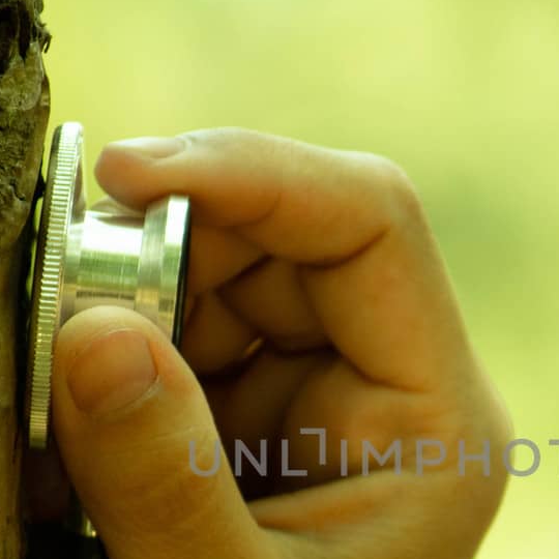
In the real world, how long is the stethoscope chest piece, in inches? The longest visible dimension of the stethoscope chest piece is 1.8 inches.
How much distance separates the camera from the stethoscope chest piece, in inches? In camera coordinates, the stethoscope chest piece has a depth of 12.4 inches.
